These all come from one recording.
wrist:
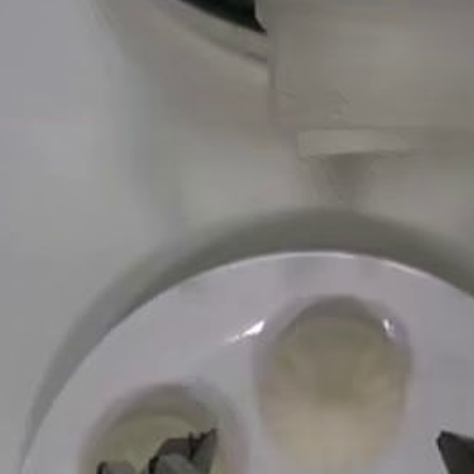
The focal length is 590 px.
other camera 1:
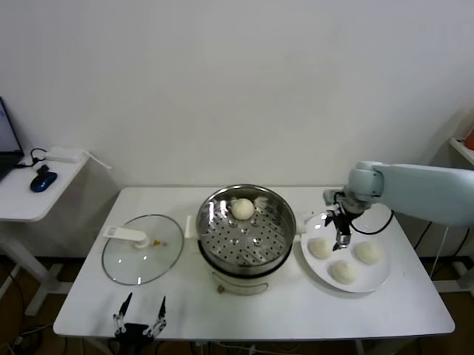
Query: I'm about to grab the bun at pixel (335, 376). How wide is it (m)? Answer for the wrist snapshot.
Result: ~0.087 m.
